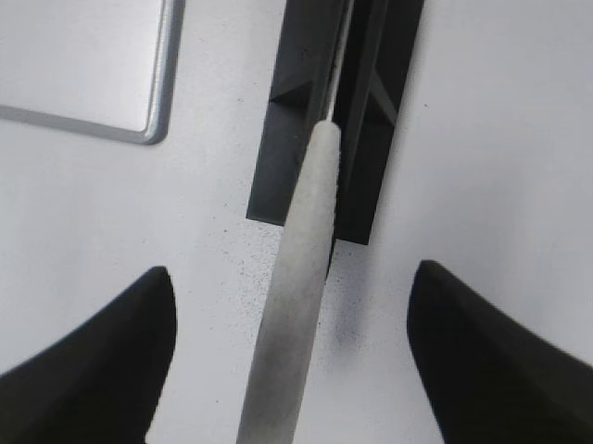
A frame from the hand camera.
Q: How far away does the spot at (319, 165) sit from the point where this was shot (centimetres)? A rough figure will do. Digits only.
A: 15
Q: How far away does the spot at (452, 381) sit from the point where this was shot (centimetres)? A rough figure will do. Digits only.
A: 10
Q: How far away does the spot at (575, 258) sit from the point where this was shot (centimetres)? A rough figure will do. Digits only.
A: 28
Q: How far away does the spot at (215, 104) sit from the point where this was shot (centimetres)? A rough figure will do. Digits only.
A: 28
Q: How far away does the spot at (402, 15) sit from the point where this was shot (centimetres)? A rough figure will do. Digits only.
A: 27
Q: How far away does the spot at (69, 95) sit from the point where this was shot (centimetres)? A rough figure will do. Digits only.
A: 28
